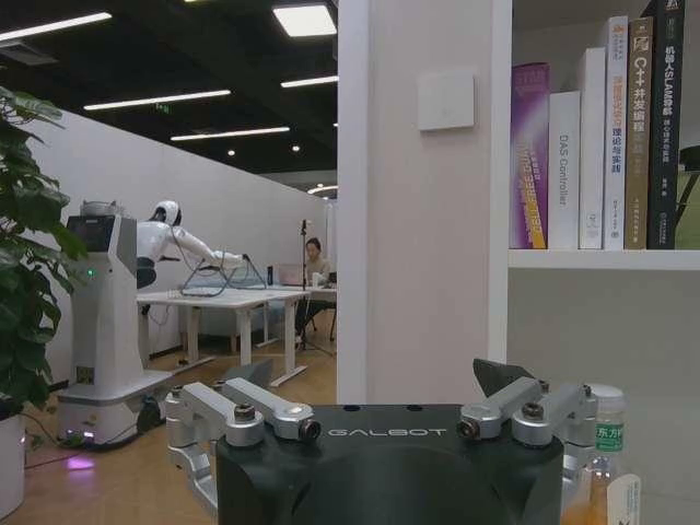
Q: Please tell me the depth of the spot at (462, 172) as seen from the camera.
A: 0.66 meters
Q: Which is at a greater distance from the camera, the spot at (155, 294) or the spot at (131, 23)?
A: the spot at (131, 23)
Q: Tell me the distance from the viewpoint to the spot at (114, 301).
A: 2.30 meters
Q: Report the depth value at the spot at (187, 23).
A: 4.58 meters
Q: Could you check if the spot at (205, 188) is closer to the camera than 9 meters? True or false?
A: true
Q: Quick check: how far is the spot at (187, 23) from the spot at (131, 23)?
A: 1.14 meters
